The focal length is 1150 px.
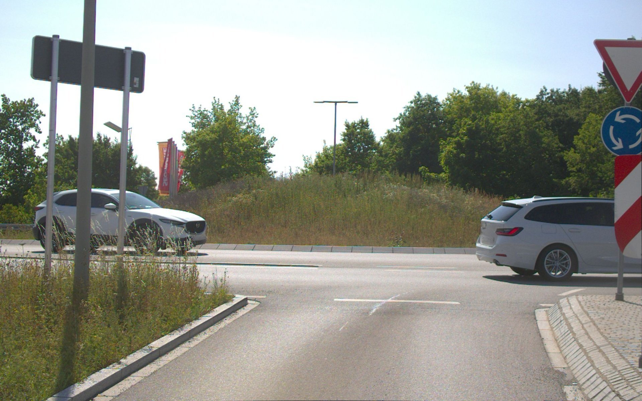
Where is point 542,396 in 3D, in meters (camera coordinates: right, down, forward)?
(1.62, 1.44, 8.32)

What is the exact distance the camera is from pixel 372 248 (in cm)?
2899

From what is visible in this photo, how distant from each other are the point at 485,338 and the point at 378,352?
1.65 m

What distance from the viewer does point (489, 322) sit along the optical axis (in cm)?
1292

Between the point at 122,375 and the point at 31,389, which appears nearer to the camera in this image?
the point at 31,389

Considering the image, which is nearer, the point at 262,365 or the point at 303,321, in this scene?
the point at 262,365

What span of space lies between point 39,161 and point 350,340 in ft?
214

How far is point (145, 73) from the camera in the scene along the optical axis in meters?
14.0

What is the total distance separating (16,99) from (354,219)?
4378 centimetres

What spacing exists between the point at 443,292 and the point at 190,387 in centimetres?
852

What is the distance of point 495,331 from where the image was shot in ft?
39.7

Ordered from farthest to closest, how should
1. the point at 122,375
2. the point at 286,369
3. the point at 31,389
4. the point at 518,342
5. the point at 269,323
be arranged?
the point at 269,323
the point at 518,342
the point at 286,369
the point at 122,375
the point at 31,389

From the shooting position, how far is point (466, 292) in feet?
54.5

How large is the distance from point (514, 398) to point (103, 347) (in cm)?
318

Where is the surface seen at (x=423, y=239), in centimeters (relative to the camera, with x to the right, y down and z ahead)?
(314, 127, 3430)

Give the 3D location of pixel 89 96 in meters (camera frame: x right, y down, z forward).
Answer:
(-2.44, -1.06, 12.18)

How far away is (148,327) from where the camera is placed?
33.6ft

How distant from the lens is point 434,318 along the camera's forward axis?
13.2 meters

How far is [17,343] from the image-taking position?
28.4ft

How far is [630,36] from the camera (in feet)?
44.5

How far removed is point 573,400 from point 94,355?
11.8 feet

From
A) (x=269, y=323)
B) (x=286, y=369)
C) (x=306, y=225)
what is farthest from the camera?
(x=306, y=225)

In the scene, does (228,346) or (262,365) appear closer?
(262,365)
